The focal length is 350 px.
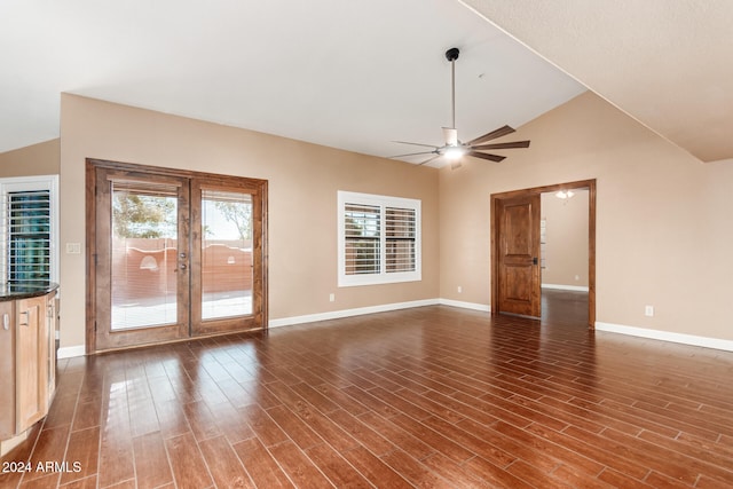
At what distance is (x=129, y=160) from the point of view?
420cm

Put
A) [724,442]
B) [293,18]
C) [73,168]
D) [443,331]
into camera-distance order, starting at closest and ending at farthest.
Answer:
[724,442]
[293,18]
[73,168]
[443,331]

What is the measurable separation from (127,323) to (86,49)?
2.97m

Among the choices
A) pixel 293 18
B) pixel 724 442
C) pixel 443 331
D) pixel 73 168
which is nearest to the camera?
pixel 724 442

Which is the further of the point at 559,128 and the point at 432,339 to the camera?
the point at 559,128

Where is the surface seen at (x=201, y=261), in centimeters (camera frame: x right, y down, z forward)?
(-226, 23, 472)

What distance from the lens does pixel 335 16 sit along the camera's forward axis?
3.08 meters

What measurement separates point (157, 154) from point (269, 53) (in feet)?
6.74

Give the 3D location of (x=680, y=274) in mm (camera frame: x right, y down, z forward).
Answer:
(4006, 379, 4414)

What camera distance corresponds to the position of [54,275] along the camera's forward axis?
15.5 feet

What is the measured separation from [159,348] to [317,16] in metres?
4.06

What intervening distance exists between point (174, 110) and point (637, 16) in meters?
4.67

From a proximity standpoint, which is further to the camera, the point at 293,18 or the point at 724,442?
the point at 293,18

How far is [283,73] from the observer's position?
12.6ft

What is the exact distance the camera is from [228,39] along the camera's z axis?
3.22m

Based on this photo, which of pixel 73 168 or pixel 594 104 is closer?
pixel 73 168

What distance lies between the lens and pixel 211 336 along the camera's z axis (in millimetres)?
4777

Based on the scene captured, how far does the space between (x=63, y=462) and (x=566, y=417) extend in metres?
3.20

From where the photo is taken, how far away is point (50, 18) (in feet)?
9.09

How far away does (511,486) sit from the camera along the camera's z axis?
69.0 inches

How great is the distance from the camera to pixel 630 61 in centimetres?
202

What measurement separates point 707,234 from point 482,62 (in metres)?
3.45

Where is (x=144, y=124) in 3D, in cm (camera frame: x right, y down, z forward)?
(-275, -149, 430)
